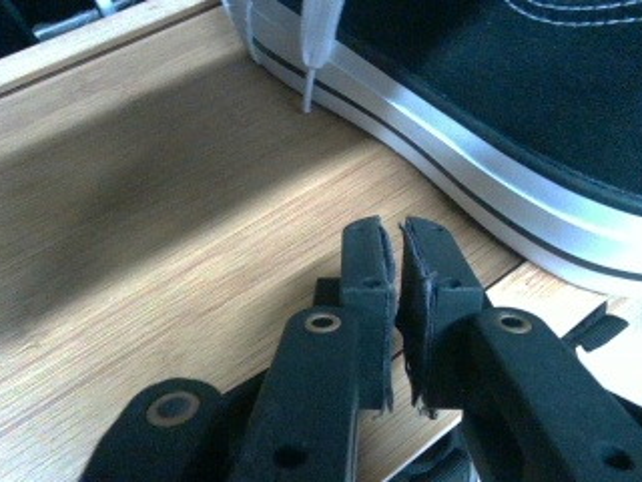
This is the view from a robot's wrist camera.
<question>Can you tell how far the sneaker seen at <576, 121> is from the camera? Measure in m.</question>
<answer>0.089m</answer>
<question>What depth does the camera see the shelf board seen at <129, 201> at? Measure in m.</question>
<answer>0.153m</answer>
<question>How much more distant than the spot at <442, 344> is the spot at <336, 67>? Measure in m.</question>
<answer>0.064m</answer>
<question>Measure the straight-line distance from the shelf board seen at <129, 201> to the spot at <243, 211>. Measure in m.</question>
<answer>0.042m</answer>
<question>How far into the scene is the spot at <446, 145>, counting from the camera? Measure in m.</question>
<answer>0.117m</answer>
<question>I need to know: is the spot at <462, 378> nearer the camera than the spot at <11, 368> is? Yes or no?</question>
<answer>yes</answer>
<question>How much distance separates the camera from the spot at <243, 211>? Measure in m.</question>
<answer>0.144m</answer>
